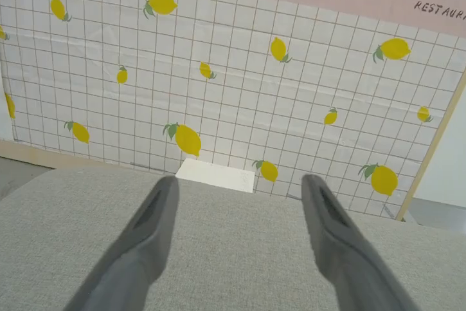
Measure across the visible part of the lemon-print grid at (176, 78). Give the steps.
Actual size ≈ 125.3 cm
Edges: (0, 44), (435, 128)
Size in pixels = √((435 - 0)² + (128 - 44)²) = 443 px
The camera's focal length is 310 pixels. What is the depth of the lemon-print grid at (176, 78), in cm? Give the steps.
Depth = focal length × actual size / size in pixels = 310 × 125.3 / 443 = 87.7 cm
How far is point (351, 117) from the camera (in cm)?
86.5
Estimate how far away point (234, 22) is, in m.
0.794
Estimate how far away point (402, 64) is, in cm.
79.2
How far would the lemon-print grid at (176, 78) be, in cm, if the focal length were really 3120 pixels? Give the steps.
Depth = focal length × actual size / size in pixels = 3120 × 125.3 / 443 = 882.5 cm
